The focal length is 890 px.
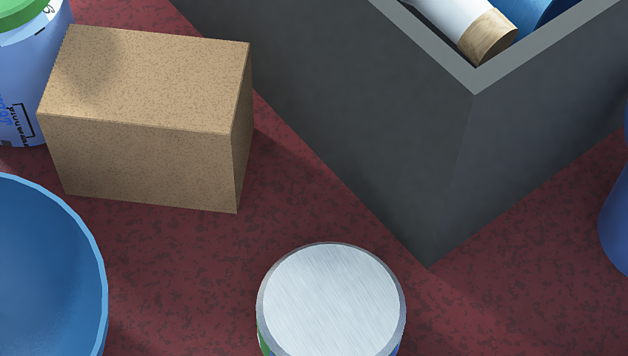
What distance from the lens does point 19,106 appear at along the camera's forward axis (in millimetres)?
555

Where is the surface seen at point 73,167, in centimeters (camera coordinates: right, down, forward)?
(-14.8, -0.7, 54.7)

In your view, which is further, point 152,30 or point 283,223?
point 152,30

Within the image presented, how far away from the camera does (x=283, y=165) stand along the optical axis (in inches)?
23.34

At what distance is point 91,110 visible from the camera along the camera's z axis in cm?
50.7

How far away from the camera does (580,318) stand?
536mm

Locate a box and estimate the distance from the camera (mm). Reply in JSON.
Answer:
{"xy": [149, 117], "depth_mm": 505}

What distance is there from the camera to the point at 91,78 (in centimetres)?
52.0

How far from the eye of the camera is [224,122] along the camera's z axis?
0.50m

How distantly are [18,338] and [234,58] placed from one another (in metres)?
0.21

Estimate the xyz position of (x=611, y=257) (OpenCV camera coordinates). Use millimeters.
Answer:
(186, 50, 557)

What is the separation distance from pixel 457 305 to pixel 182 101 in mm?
205

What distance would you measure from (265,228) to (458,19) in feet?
0.59

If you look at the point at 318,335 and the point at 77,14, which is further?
the point at 77,14

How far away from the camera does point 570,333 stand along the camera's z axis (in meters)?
0.53

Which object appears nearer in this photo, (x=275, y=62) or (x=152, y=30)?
(x=275, y=62)

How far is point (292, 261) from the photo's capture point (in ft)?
1.68

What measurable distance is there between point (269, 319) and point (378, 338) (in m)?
0.06
